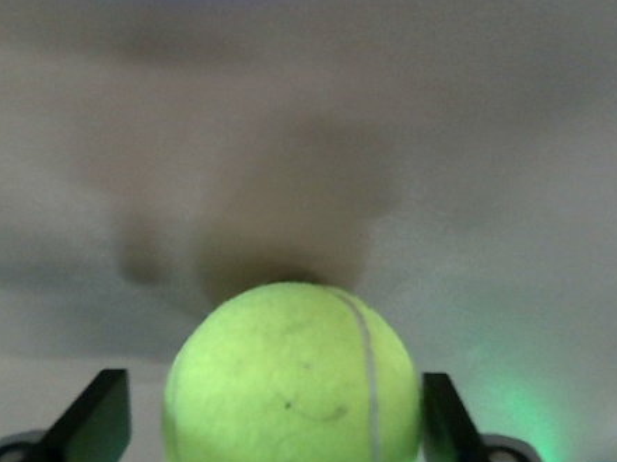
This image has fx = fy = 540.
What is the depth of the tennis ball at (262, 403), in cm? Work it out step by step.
Actual size ≈ 6.0 cm
Edges: (164, 403), (419, 403)
Size in pixels = 419 - 164 = 255 px
Depth = focal length · actual size / size in pixels = 540 · 6.0 / 255 = 12.7 cm
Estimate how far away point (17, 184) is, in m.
0.117
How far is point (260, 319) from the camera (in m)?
0.128
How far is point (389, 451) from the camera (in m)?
0.119
